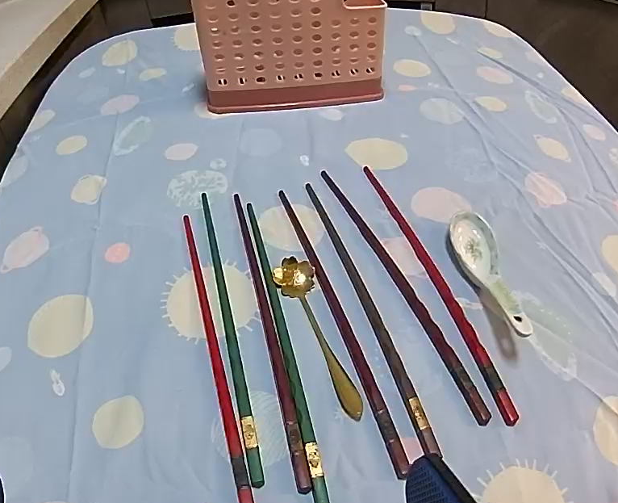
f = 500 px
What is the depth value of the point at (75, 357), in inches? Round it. 11 inches.
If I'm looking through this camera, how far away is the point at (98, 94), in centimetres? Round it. 54 centimetres.
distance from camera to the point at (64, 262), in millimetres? 342 millimetres.
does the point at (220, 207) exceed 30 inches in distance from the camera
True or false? False.
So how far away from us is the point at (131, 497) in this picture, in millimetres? 224 millimetres.
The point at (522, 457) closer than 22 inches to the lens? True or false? True.
